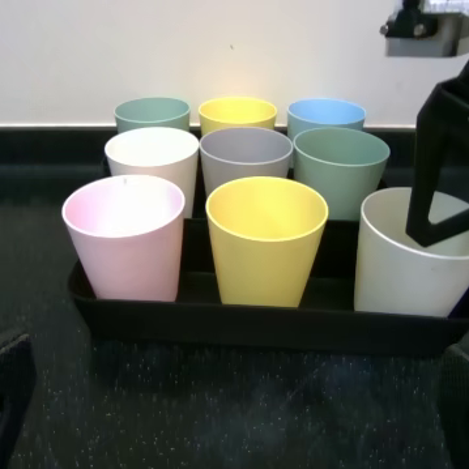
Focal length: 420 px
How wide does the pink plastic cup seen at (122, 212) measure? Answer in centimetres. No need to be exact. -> about 7 centimetres
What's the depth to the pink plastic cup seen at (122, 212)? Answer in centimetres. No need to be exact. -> about 31 centimetres
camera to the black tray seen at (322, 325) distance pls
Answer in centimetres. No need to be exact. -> about 27 centimetres
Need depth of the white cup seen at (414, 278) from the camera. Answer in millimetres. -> about 243 millimetres
